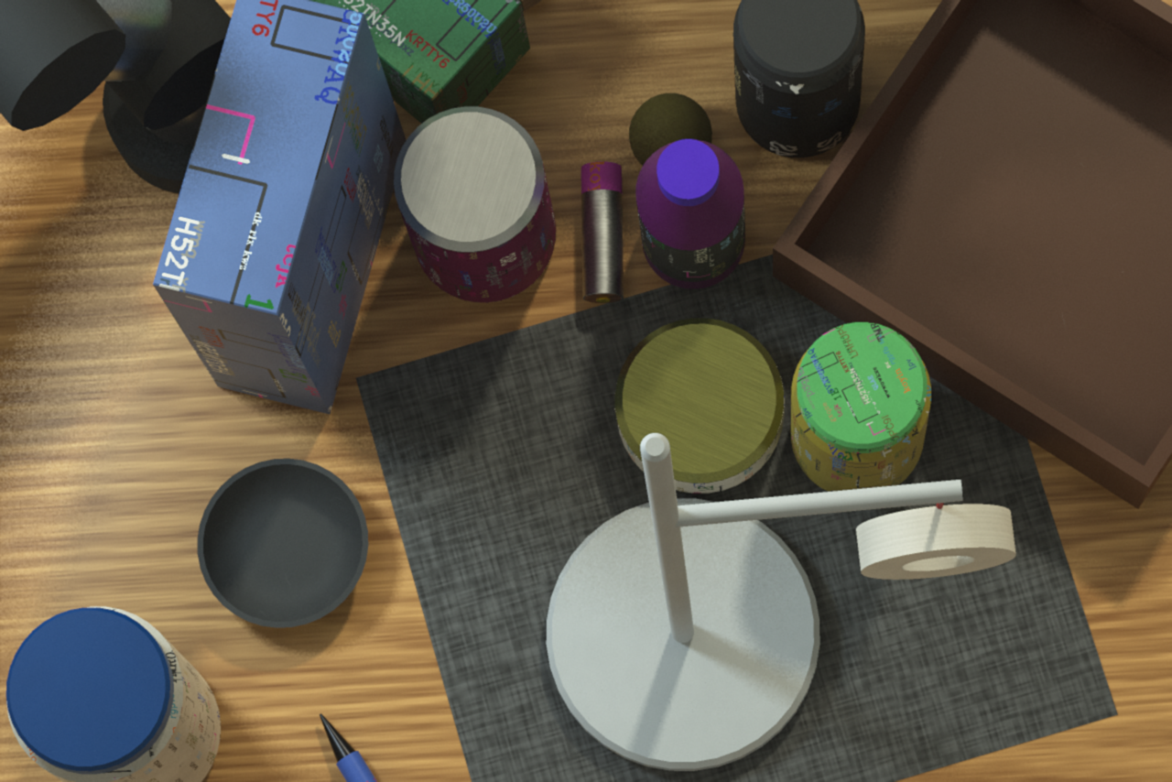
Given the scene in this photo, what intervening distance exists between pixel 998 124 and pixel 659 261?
0.194m

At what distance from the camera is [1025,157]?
197.7 cm

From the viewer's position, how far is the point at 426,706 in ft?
6.340

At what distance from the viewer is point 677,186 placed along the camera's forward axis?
6.073 feet

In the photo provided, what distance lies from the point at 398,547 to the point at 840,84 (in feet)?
1.066

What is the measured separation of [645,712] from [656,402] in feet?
0.509

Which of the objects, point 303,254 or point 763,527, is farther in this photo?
point 763,527

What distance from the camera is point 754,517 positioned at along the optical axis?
1.622 metres

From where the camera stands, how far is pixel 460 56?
1.928 metres

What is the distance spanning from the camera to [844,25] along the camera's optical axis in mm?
1857

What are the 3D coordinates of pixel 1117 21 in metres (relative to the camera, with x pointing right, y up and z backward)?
(0.274, 0.190, -1.979)

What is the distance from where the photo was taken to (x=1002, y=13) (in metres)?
1.995

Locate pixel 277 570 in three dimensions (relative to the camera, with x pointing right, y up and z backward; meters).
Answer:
(-0.156, -0.091, -1.947)

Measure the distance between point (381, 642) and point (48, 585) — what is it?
0.568 feet

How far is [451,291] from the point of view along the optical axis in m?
1.964

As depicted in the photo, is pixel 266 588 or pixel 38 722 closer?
pixel 38 722
